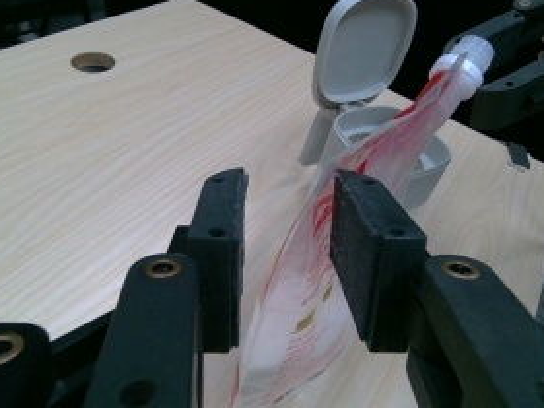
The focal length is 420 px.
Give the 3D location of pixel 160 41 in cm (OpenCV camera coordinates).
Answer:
(-14.7, -21.4, 55.2)

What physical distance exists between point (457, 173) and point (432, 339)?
425 mm

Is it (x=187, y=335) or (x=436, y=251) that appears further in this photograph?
(x=436, y=251)

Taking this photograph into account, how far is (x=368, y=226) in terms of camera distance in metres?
0.085

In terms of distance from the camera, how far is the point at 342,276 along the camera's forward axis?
104 mm

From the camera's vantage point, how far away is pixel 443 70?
0.549 feet

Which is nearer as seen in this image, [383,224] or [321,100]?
[383,224]

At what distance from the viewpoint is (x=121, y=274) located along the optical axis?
299 mm

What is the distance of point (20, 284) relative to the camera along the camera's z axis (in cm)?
27.9

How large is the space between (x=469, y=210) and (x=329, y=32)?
9.64 inches

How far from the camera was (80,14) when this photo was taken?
1.198 meters

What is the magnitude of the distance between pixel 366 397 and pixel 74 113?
365mm

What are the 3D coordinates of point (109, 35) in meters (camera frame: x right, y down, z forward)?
(-0.210, -0.218, 0.540)

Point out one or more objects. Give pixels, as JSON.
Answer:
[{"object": "red-and-white refill pouch", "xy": [307, 272]}, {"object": "grey round container", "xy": [422, 164]}]

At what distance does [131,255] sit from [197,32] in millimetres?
396

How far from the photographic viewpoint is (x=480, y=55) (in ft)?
0.570

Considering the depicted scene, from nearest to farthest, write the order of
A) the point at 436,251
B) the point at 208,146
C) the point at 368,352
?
the point at 368,352, the point at 436,251, the point at 208,146

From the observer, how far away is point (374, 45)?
0.301m
